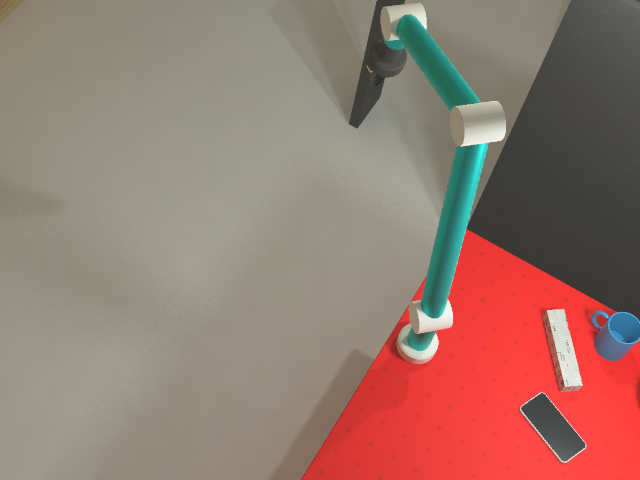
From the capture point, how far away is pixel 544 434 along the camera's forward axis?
237.4 centimetres

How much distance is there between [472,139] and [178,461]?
1.513 m

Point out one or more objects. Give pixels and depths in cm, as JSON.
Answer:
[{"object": "phone", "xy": [552, 427], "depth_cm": 238.5}, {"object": "mug", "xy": [616, 335], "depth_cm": 252.4}]

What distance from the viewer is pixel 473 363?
2451 millimetres

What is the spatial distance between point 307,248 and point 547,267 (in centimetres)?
74.7

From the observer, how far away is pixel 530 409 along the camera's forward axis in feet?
7.877

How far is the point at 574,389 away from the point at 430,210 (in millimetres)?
1119

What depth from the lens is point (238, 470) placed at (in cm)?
293.9

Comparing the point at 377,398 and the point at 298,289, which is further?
the point at 298,289

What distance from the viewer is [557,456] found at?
2.353 metres

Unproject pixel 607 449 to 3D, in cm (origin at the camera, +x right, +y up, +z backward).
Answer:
(65.7, -47.8, -238.2)

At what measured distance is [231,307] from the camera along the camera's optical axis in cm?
318.4

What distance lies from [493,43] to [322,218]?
100.6 cm

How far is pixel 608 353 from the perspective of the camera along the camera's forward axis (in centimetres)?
246.8

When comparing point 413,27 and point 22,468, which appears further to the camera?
point 22,468

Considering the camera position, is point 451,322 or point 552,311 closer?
point 451,322

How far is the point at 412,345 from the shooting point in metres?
2.404

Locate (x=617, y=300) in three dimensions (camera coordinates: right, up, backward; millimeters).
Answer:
(884, -180, -3100)
